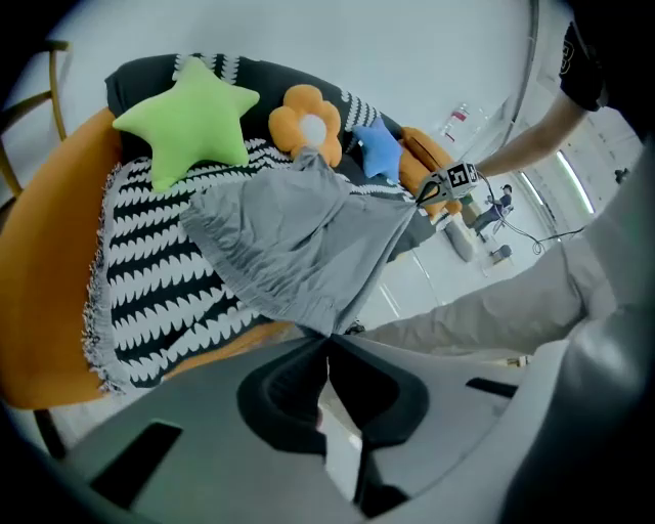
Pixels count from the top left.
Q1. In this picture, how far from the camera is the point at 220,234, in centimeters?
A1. 22.8 cm.

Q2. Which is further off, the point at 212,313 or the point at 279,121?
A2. The point at 279,121.

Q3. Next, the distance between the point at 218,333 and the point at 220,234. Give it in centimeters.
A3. 15.4 cm.

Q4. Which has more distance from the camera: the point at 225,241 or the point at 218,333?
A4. The point at 225,241.

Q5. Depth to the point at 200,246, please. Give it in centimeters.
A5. 21.1 cm.

